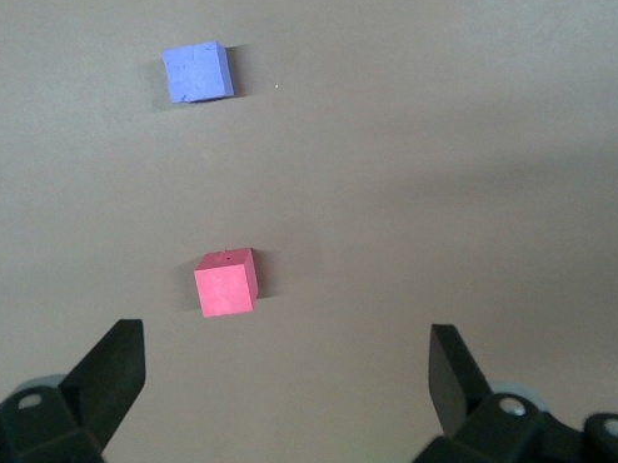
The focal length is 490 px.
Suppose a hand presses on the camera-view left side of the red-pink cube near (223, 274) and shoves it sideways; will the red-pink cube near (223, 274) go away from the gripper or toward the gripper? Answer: Toward the gripper.
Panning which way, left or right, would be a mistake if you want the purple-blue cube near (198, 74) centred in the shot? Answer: Right.
